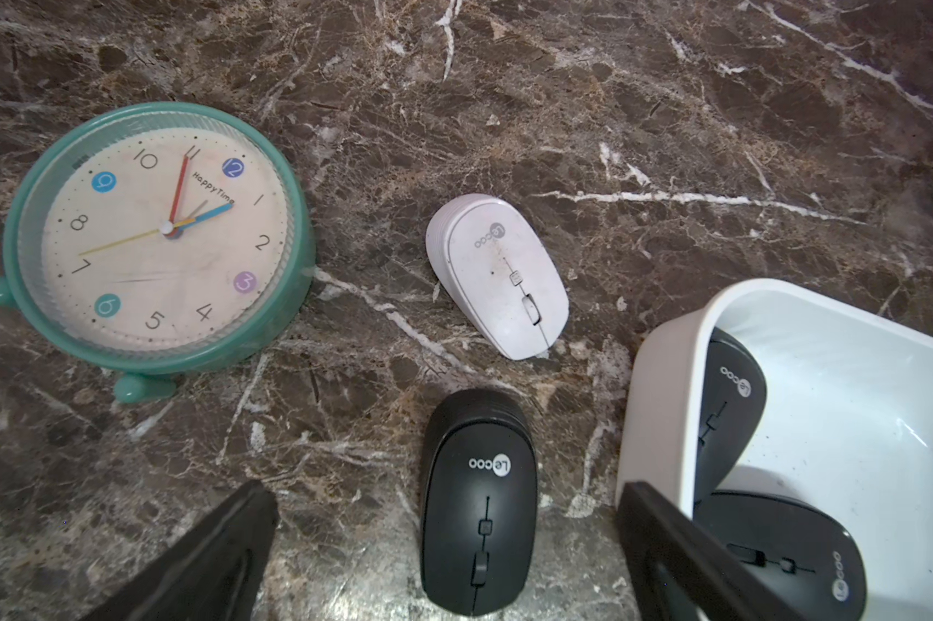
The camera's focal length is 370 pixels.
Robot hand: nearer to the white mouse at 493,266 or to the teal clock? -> white mouse
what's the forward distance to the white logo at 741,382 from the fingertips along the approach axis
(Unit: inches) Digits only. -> 3.9
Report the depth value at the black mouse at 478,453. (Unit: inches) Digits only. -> 6.9
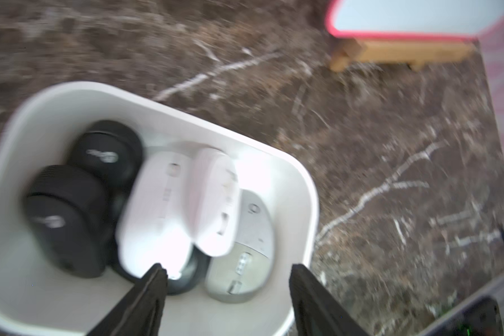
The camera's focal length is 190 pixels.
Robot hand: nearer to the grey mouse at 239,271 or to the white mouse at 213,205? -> white mouse
